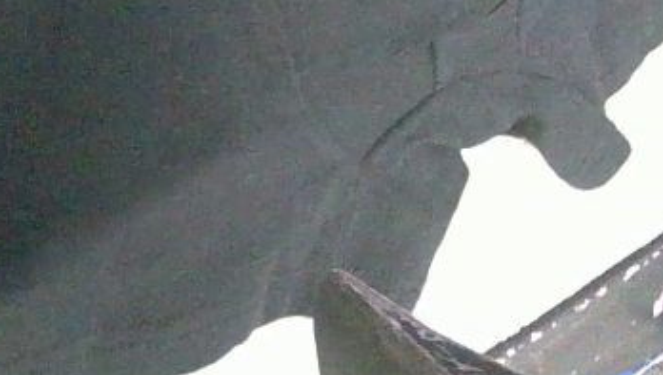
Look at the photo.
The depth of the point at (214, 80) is 17.6 centimeters.
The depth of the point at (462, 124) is 24.5 centimeters.
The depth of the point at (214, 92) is 17.7 centimeters.
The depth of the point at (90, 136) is 15.7 centimeters.
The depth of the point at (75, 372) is 17.8 centimeters.
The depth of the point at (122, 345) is 18.5 centimeters.
